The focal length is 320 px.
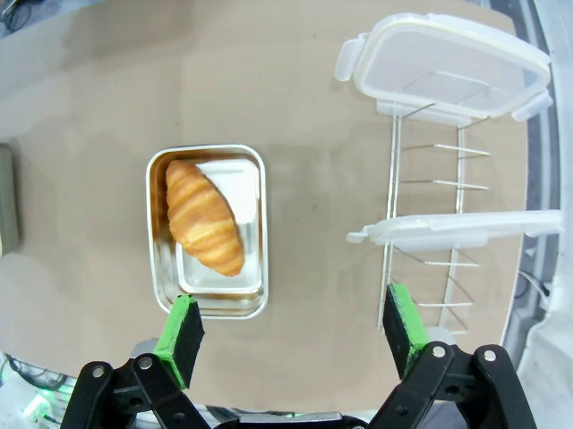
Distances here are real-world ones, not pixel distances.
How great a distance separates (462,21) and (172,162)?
320mm

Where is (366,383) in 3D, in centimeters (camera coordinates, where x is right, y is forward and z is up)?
(11.4, 41.3, -22.9)

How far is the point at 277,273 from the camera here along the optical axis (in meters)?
0.391

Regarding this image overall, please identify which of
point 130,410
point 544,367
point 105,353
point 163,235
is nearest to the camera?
point 130,410

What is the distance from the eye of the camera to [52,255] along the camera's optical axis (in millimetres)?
393

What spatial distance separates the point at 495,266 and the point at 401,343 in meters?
0.378

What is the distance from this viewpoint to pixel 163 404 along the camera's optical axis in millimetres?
75

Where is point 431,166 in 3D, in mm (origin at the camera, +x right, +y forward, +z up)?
(178, 371, 68)

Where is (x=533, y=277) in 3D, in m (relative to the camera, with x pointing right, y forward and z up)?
(1.217, 1.265, -0.274)

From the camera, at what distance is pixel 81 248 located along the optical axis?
39.1cm

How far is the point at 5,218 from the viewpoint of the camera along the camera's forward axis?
1.165 feet

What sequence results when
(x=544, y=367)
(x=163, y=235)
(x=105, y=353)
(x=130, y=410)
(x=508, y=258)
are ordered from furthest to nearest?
(x=544, y=367)
(x=105, y=353)
(x=508, y=258)
(x=163, y=235)
(x=130, y=410)

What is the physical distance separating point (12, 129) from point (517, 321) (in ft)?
6.434

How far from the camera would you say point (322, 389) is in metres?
0.414

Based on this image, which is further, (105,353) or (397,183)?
(105,353)

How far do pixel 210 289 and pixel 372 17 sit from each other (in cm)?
40.0

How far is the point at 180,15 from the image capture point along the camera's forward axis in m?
0.349

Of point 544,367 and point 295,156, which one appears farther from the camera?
point 544,367

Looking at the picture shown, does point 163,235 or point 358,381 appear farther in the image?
point 358,381

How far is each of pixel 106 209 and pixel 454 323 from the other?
0.493 meters

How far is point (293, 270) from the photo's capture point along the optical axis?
15.37 inches

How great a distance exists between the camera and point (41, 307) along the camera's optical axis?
1.329 feet

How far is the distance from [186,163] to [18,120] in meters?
0.318
